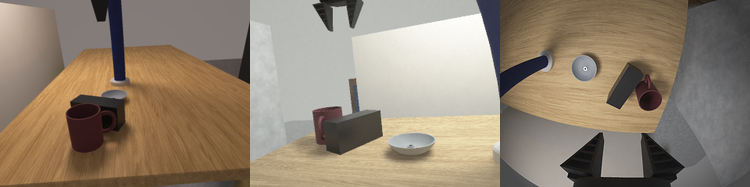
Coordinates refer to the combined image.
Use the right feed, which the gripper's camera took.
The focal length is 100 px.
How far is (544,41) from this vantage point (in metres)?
0.277

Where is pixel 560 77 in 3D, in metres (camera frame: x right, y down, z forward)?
(-0.267, -0.065, 0.354)

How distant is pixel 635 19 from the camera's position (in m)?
0.270

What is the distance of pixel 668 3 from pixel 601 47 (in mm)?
296

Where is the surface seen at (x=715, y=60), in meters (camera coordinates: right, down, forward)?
(0.523, -0.191, 0.395)

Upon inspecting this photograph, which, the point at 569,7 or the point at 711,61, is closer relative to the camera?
the point at 569,7

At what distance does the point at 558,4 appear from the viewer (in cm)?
21.3

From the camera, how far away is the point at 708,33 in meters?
0.415

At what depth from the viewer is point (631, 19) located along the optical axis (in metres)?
0.269

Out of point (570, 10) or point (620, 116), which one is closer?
point (570, 10)

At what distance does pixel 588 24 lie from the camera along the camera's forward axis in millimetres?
270

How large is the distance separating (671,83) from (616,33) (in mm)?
283

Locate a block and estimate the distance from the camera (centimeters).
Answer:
[624,85], 30.4 centimeters

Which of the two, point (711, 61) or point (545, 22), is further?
point (711, 61)

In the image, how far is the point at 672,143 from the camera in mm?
2152

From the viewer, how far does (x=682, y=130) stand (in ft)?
6.333

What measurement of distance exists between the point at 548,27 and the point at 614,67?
12.70 inches

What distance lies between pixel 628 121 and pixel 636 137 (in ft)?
1.225

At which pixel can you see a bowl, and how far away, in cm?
[580, 66], 33.5 cm

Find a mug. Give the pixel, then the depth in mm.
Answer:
(649,97), 396 mm
